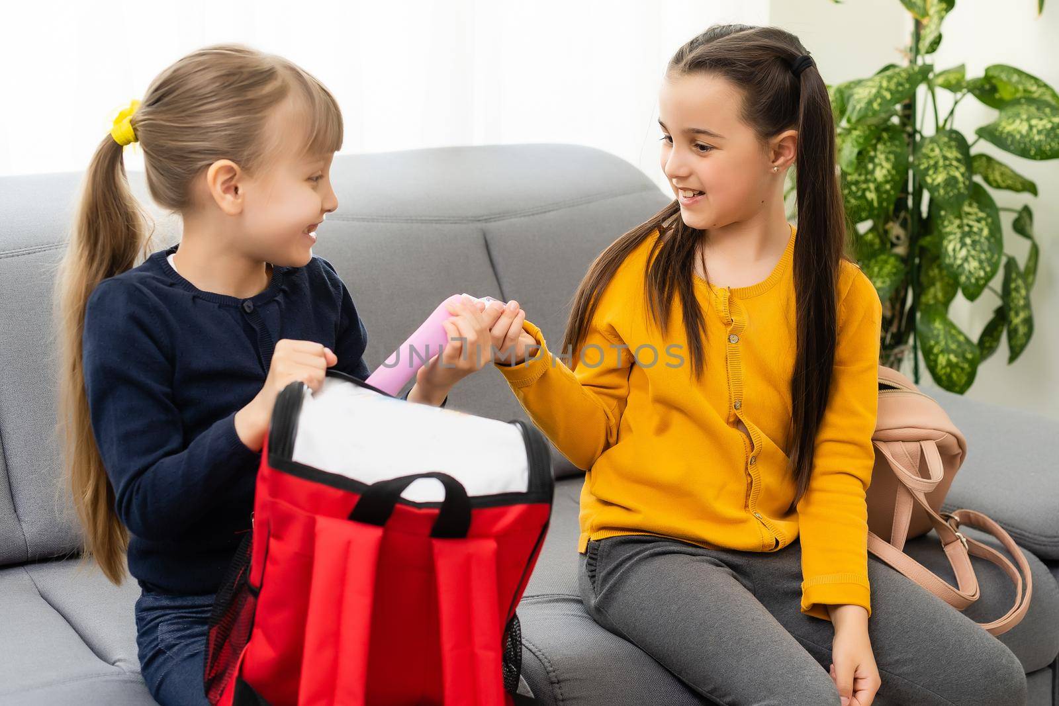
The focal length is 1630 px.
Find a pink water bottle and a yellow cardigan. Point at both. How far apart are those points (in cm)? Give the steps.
Pink water bottle: at (416, 349), depth ≈ 179.6 cm
Yellow cardigan: at (698, 432), depth ≈ 195.7 cm
Difference in the image plane ≈ 34.1 cm
Depth difference = 195.7 - 179.6 = 16.1 cm
Total distance = √(difference in the image plane² + depth difference²) = √(34.1² + 16.1²) = 37.7 cm
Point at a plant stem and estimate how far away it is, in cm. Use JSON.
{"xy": [914, 222], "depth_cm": 325.7}
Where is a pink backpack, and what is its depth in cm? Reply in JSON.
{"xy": [924, 497], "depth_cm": 204.5}
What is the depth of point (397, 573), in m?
1.567
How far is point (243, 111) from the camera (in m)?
1.740
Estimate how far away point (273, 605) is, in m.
1.570
